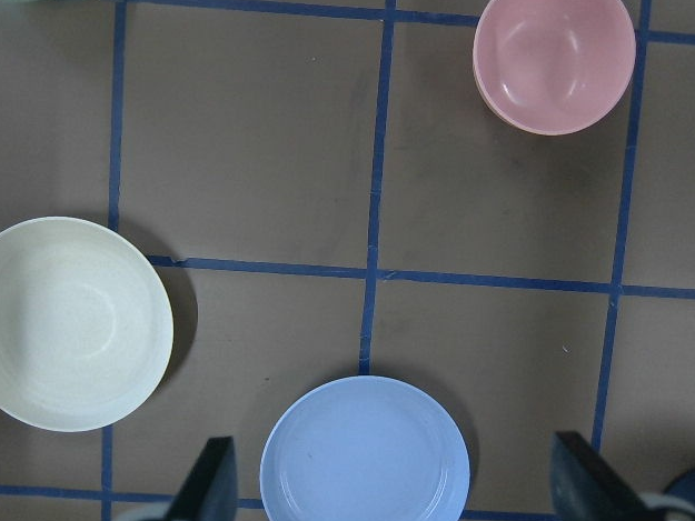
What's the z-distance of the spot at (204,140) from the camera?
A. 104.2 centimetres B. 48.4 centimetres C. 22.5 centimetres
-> B.
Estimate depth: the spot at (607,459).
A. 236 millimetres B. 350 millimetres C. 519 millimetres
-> C.
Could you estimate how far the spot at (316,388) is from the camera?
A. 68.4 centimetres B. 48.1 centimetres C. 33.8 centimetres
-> B.
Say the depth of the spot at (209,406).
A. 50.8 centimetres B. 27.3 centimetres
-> A.
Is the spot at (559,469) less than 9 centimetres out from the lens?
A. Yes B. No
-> B.
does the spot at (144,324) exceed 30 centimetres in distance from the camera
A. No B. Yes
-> B.
